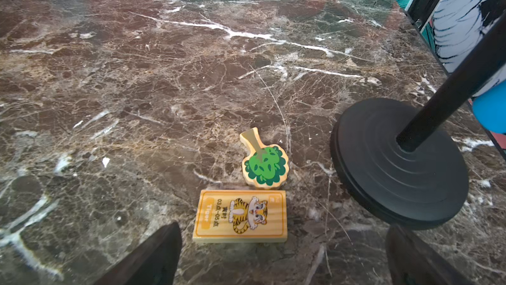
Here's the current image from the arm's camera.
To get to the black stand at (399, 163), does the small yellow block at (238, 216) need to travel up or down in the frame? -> up
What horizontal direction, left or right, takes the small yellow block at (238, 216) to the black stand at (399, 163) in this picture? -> right
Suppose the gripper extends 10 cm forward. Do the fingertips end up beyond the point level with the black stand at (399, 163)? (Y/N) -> Y
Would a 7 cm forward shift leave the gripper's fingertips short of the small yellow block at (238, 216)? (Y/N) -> N
